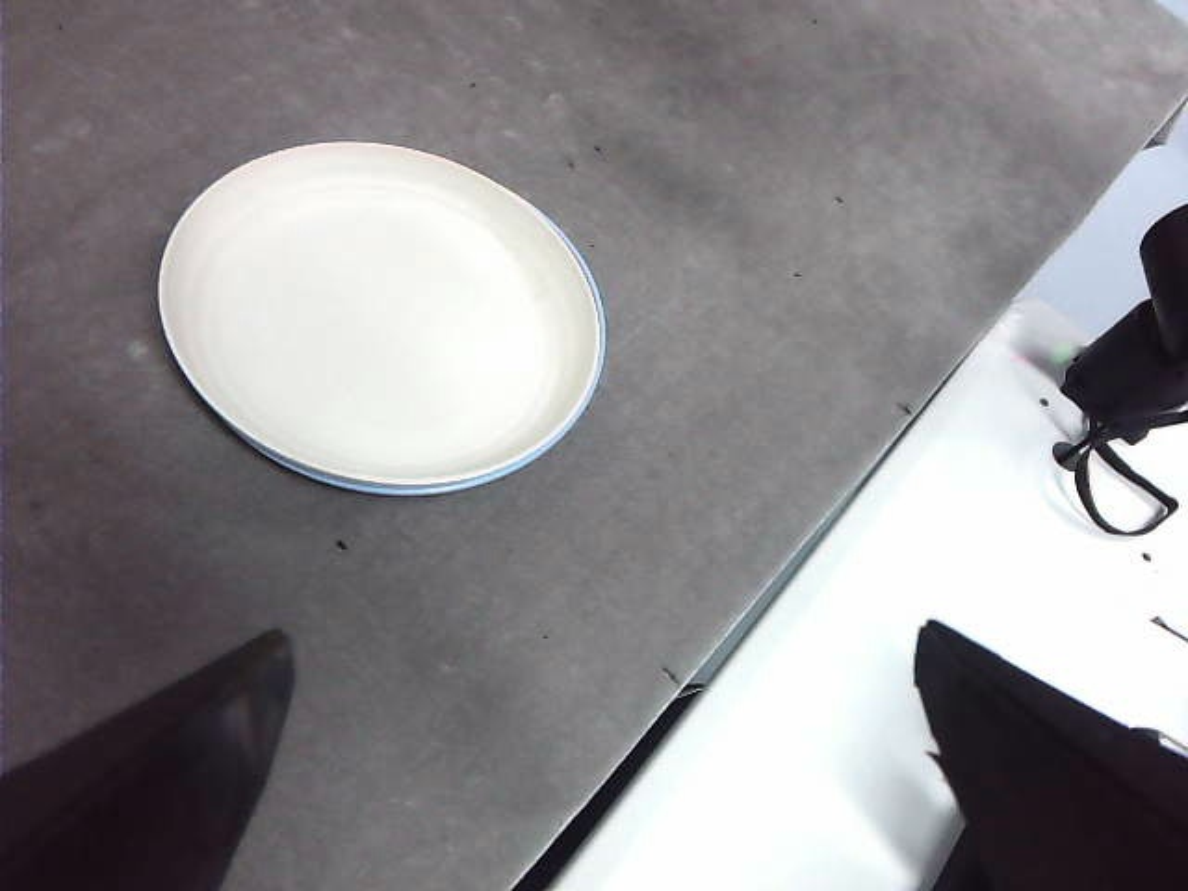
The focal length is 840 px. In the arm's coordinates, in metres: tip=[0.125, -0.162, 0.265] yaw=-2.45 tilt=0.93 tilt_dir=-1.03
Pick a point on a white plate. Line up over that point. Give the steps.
White plate: at (385, 320)
Going straight down, the gripper lands at: (485, 855)
Error right in the image ≈ -0.069 m
Error up in the image ≈ 0.243 m
Image right, in the arm's axes = (cos(yaw), sin(yaw)) = (cos(-2.45), sin(-2.45)) = (-0.770, -0.638)
Image up, in the arm's axes = (-sin(yaw), cos(yaw)) = (0.638, -0.770)
Move = error right × image right + error up × image up = -0.069 × (-0.770, -0.638) + 0.243 × (0.638, -0.770) = (0.208, -0.143) m
Goal = tip + move = (0.125, -0.162) + (0.208, -0.143) = (0.333, -0.305) m
Length of the move = √(0.208² + (-0.143)²) = 0.252 m
Lined up already (within 0.02 m)? 0.252 ≥ 0.02, so no
